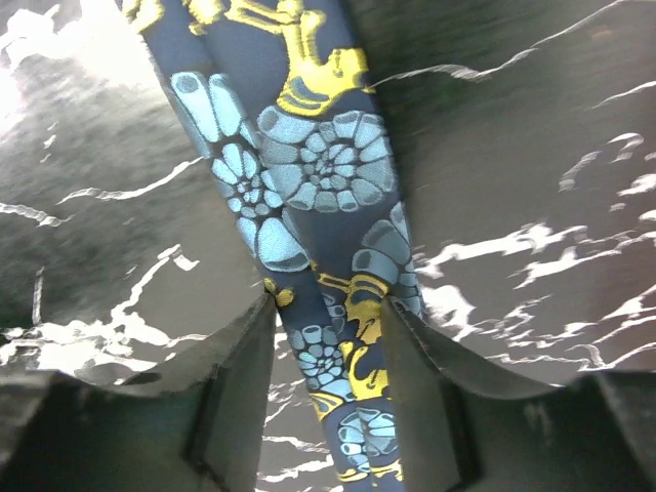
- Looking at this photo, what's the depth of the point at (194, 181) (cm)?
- 12.4 centimetres
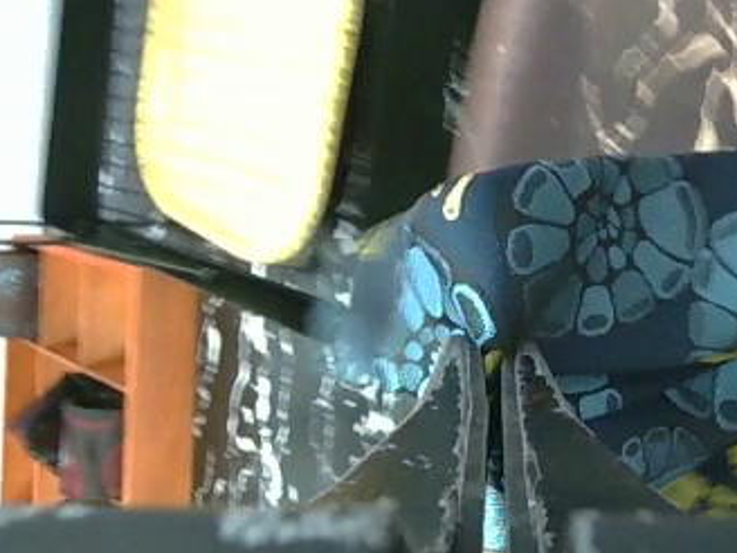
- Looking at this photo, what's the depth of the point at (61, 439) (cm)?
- 67.2 centimetres
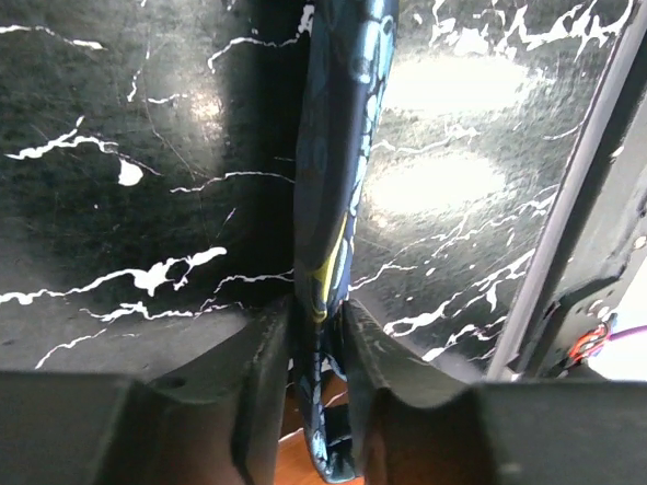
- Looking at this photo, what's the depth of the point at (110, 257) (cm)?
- 10.9 centimetres
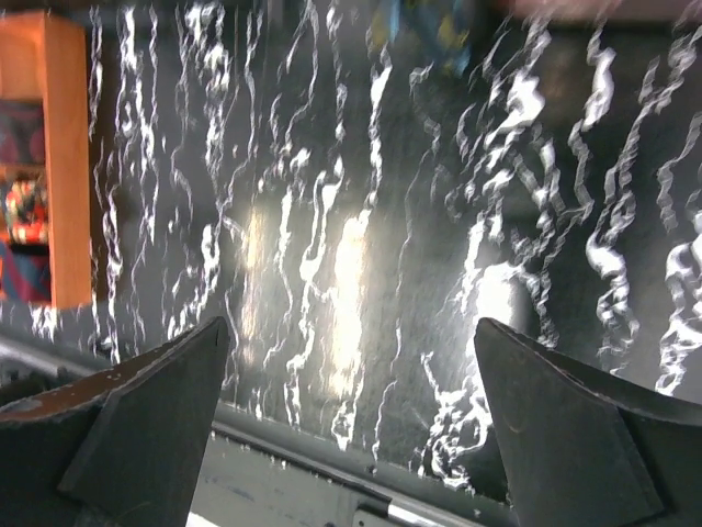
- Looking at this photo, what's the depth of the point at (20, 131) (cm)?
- 48.7 centimetres
